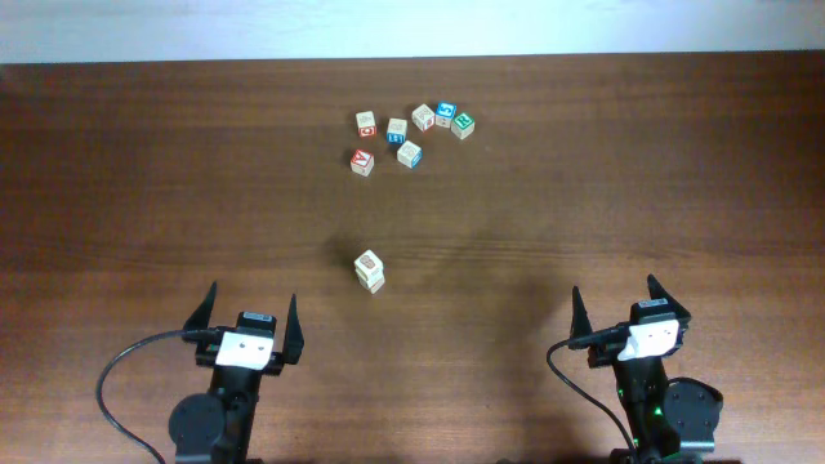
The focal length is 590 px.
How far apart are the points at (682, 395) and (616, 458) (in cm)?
16.3
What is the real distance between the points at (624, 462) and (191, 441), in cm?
47.3
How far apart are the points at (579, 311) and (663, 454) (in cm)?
18.5
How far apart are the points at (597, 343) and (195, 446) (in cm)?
45.8
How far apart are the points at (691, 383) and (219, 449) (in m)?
0.491
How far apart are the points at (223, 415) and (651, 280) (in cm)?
53.6
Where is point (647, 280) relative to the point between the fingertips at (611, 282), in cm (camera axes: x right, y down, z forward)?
4.7, -0.3, -0.1
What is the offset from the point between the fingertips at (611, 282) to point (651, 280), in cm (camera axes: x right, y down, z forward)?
4.6, -0.5, -1.6
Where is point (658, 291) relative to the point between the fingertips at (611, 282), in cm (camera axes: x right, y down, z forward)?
4.9, 0.9, -2.9
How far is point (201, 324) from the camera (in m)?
0.689
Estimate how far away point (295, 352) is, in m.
0.728
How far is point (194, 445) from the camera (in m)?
0.579
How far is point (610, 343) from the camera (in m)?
0.700
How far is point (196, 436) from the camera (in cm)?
58.3
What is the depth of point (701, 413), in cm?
59.6
